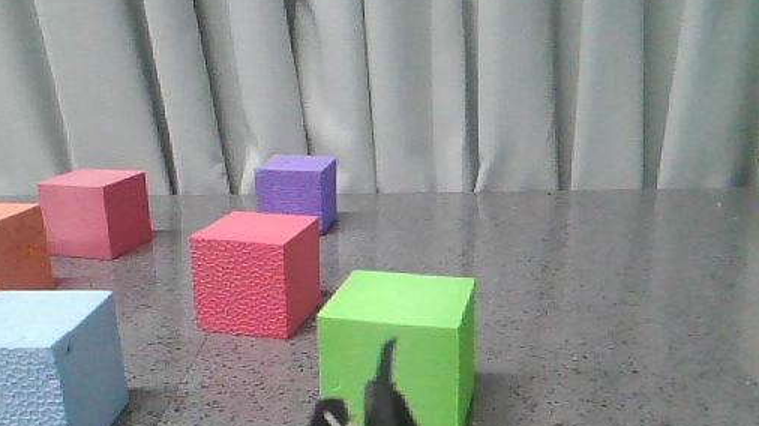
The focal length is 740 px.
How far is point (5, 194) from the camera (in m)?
0.815
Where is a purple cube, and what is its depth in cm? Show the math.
Pixel: (294, 183)
Endpoints: (257, 194), (335, 194)
Size in pixels = 335 - 257 = 78 px
Real size: about 6.8 cm
Distance = focal length * real size / size in pixels = 740 * 6.8 / 78 = 64.5 cm
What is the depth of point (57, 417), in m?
0.308
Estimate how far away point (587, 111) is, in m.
0.742
